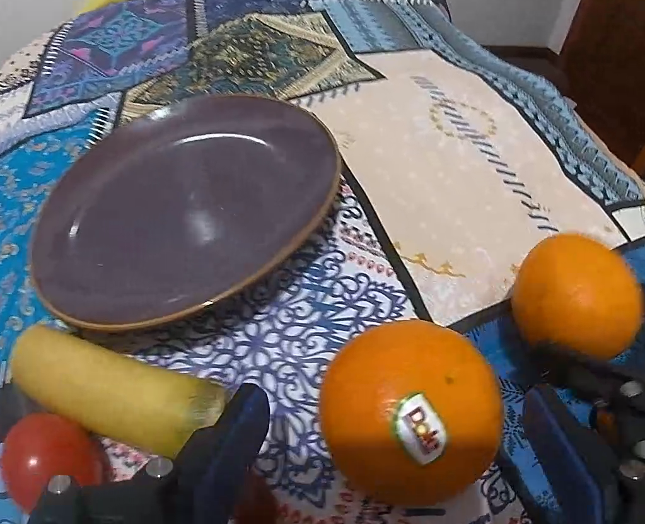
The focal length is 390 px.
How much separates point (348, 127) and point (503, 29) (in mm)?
1845

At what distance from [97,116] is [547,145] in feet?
1.289

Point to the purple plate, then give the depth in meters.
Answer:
[183,217], 0.209 meters

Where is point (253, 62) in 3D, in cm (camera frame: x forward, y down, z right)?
(33.3, -19.0, -7.3)

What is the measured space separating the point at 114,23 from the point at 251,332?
1.603ft

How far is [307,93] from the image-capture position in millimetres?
302

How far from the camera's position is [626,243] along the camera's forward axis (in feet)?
0.667

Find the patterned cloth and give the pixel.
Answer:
(490, 164)

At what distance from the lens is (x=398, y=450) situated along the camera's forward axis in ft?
0.321

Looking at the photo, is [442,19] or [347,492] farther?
[442,19]

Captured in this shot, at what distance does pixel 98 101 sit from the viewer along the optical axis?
0.325 metres

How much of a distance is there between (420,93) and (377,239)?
0.527 feet

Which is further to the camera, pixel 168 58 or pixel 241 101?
pixel 168 58

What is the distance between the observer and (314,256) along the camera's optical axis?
0.623 feet

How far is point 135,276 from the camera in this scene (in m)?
0.184

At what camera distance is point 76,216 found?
0.206m

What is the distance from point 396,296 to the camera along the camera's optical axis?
0.593 ft

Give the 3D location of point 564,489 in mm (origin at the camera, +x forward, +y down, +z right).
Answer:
(63, 51, 52)

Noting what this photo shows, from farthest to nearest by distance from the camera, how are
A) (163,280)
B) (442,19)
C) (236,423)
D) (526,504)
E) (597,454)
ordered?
(442,19), (163,280), (526,504), (236,423), (597,454)
